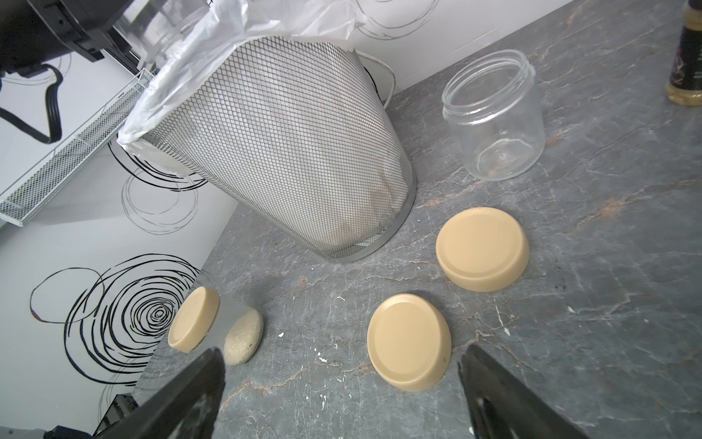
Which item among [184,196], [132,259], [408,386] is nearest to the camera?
[408,386]

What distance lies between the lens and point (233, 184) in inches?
10.30

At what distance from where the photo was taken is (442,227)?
0.280m

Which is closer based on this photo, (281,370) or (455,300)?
(455,300)

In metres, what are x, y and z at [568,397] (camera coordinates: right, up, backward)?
(0.157, -0.117, -0.171)

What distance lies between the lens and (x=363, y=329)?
0.298m

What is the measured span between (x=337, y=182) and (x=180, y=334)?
294 millimetres

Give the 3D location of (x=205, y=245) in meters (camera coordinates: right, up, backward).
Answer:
(-0.461, -0.083, -0.818)

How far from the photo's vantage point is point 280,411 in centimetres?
30.8

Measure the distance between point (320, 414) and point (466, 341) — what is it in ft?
0.580

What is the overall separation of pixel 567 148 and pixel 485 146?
93mm

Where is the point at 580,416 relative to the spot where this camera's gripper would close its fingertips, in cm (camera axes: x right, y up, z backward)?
(15.8, -7.2, -6.8)

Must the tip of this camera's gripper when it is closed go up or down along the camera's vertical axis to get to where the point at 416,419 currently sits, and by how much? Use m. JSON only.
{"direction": "down", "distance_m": 0.116}

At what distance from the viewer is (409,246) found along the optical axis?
0.321 metres

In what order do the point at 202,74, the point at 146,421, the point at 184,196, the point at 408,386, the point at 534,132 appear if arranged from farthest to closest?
1. the point at 184,196
2. the point at 534,132
3. the point at 408,386
4. the point at 202,74
5. the point at 146,421

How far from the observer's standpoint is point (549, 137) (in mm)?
282

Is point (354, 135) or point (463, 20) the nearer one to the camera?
point (354, 135)

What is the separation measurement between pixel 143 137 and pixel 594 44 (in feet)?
1.710

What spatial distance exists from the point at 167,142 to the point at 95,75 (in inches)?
29.35

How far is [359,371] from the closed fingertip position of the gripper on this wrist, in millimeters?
209

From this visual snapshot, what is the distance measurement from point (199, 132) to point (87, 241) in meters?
0.671

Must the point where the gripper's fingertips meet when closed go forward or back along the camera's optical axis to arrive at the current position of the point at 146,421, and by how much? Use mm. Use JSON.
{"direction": "back", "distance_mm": 35}

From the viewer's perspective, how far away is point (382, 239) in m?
0.342

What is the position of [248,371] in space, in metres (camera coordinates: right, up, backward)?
(-0.149, -0.220, -0.380)

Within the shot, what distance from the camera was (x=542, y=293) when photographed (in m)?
0.211

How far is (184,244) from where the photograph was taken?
77.3 centimetres
